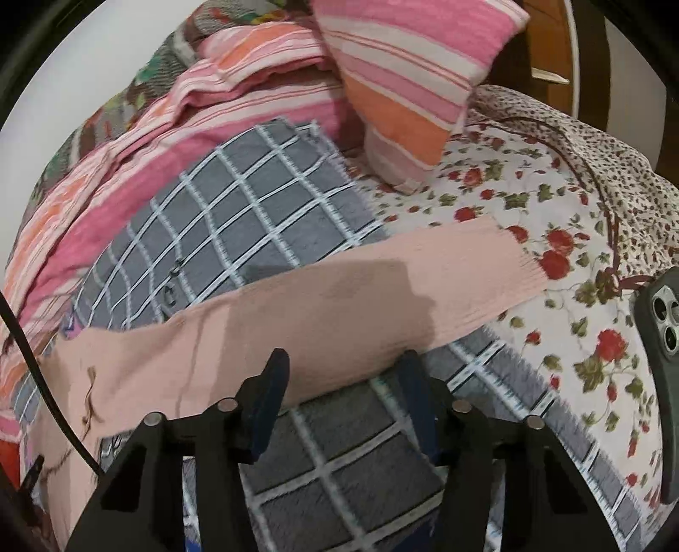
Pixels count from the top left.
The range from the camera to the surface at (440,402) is 7.8 cm.
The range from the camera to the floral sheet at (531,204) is 14.7 cm.
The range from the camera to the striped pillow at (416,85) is 12.9 cm.
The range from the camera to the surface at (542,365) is 9.1 cm.
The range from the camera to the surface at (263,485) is 9.2 cm.
